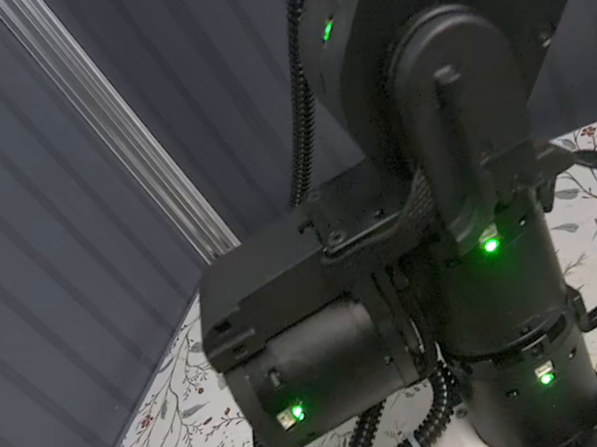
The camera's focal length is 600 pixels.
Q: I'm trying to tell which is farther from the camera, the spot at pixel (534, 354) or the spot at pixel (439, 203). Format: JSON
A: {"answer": "spot at pixel (534, 354)"}
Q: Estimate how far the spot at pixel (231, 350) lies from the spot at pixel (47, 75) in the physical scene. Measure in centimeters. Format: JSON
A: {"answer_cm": 68.2}
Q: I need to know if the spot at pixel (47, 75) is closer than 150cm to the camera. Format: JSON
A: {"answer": true}
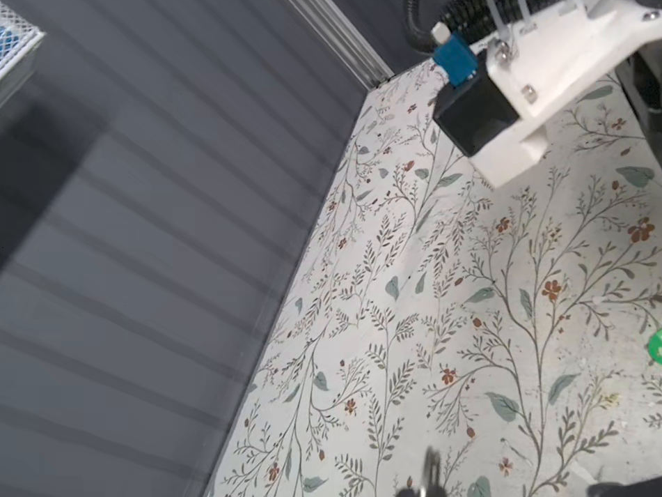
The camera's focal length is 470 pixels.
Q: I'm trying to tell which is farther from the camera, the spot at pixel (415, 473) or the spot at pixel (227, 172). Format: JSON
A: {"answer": "spot at pixel (227, 172)"}
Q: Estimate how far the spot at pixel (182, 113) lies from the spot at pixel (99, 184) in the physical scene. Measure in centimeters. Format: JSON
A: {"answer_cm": 13.6}
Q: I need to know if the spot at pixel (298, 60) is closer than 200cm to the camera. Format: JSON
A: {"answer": true}
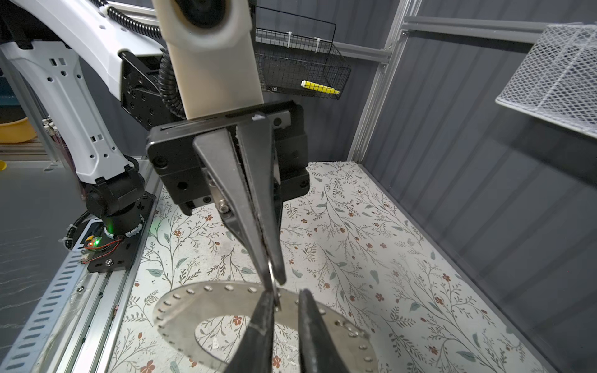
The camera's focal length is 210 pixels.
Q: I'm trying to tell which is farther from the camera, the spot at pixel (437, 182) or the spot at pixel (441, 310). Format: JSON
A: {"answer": "spot at pixel (437, 182)"}
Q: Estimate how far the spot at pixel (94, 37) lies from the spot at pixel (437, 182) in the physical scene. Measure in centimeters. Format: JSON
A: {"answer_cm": 75.3}
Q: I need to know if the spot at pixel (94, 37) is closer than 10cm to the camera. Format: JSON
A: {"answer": false}
